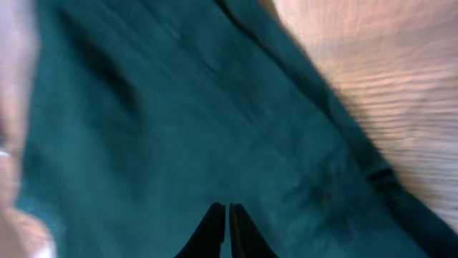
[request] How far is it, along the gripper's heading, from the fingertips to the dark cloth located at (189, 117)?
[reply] About 0.078 metres.
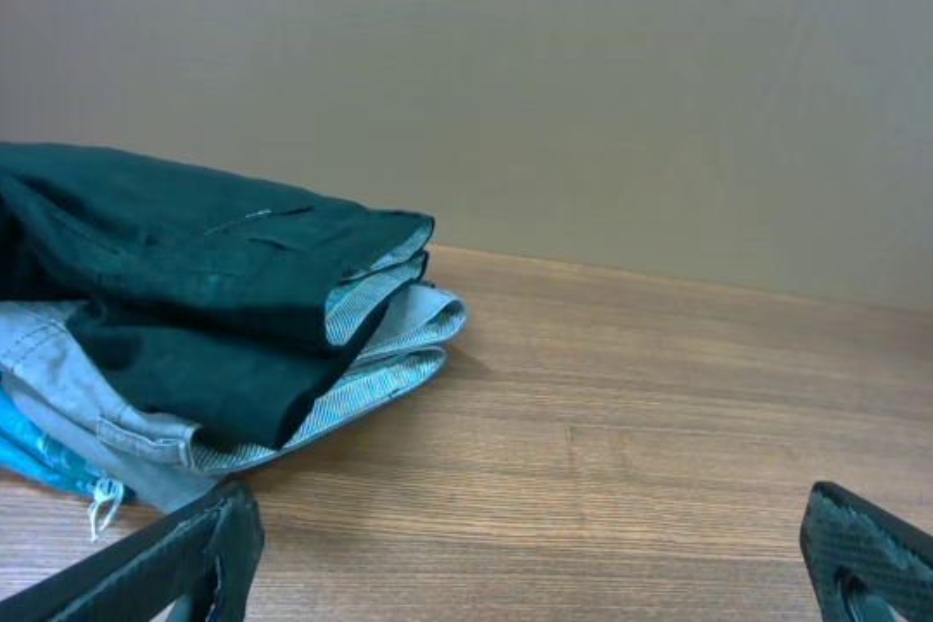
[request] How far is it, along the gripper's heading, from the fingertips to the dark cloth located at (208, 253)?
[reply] About 0.189 metres.
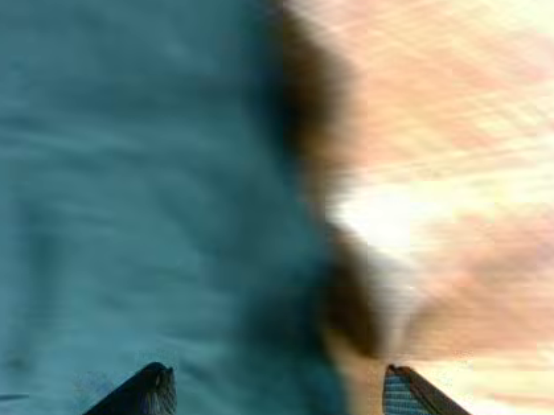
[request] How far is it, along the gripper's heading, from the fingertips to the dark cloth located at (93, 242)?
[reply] About 0.052 metres.
